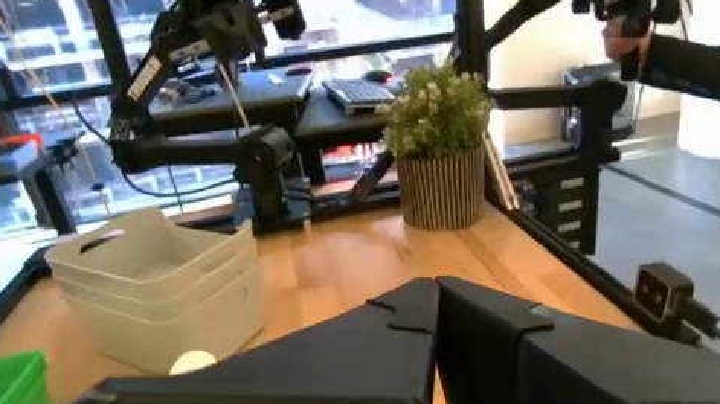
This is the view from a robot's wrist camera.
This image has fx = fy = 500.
Question: How far does the potted plant at x=435, y=134 lie from the point of view of this shot? [cm]
Answer: 78.1 centimeters.

Question: How long would a straight line from the spot at pixel x=458, y=127 to the potted plant at x=435, y=134 be? [cm]
Answer: 3.8 centimeters.

Question: What's the range from the camera to the spot at pixel x=131, y=262? [cm]
Answer: 67.4 centimeters.

Question: Give me the range from the camera to the spot at pixel x=458, y=127. [cm]
Answer: 77.3 centimeters.

Question: Can you tell how far the spot at pixel x=249, y=179 is from the camera? [cm]
Answer: 84.2 centimeters.

Question: what depth is the spot at pixel x=261, y=246 at
[cm]
Answer: 87.5 centimeters.

